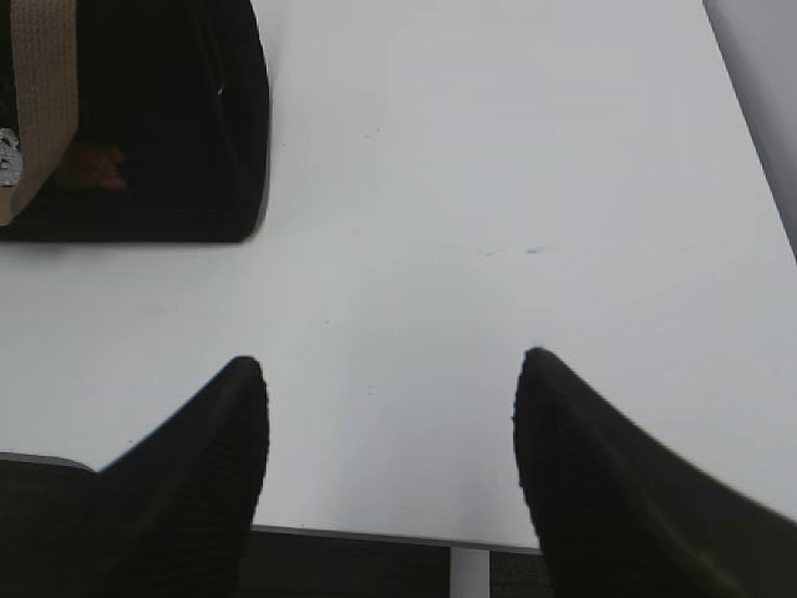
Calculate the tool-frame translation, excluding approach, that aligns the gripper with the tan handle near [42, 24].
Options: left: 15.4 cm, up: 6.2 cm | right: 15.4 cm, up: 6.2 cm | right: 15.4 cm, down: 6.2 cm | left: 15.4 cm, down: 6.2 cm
left: 15.4 cm, up: 6.2 cm
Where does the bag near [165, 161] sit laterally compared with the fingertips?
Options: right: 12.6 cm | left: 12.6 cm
left: 12.6 cm
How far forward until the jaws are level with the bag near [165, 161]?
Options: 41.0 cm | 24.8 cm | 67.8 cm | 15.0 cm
24.8 cm
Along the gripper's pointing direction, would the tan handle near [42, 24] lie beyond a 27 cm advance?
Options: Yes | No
No
